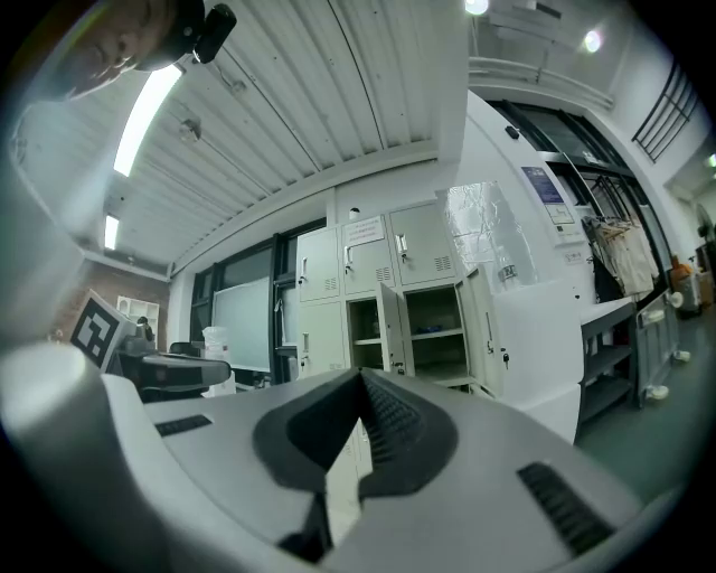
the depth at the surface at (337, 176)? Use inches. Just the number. 62.1
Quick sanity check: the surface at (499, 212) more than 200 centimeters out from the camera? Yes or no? no
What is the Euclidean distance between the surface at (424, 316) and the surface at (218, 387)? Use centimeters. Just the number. 206.4
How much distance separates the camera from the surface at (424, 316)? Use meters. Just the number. 1.092
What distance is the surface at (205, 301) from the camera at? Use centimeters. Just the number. 259.6
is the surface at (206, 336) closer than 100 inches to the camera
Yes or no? yes
